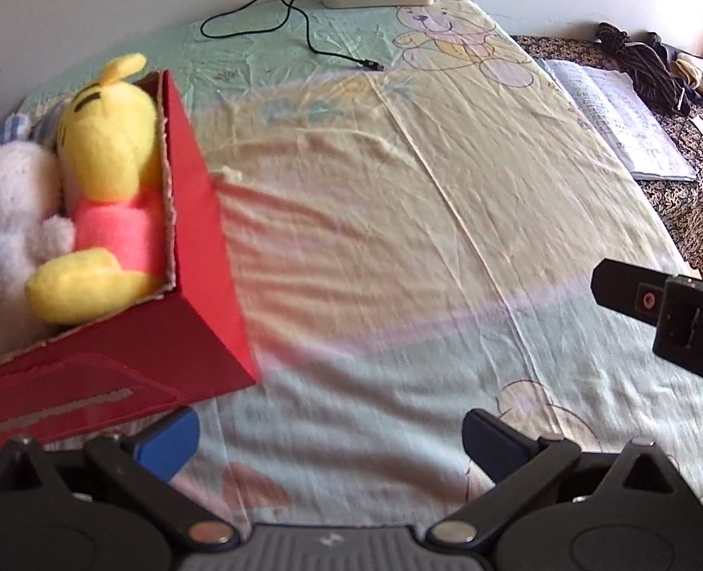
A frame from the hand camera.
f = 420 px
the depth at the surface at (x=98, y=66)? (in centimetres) ~50.3 centimetres
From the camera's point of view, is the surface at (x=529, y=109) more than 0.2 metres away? yes
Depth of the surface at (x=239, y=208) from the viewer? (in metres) ~0.334 metres
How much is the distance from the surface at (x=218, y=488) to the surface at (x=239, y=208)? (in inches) ~8.7 inches
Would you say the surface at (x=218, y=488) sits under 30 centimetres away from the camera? yes
